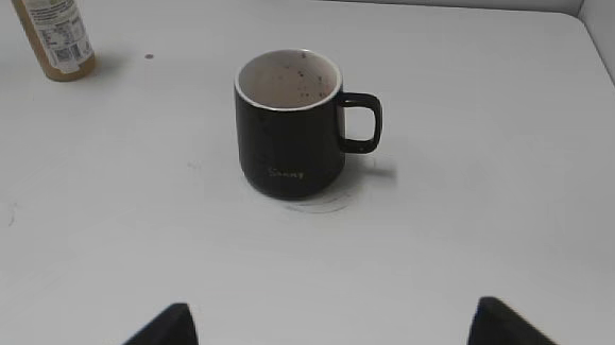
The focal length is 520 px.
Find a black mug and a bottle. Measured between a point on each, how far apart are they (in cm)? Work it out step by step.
Black mug: at (279, 120), depth ≈ 36.7 cm
Bottle: at (53, 24), depth ≈ 47.0 cm
Offset in the image plane ≈ 24.0 cm
Depth offset = 47.0 - 36.7 = 10.3 cm
Distance = √(offset in the image plane² + depth offset²) = √(24.0² + 10.3²) = 26.1 cm
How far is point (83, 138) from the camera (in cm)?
46.5
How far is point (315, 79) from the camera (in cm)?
42.3
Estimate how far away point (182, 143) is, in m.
0.47
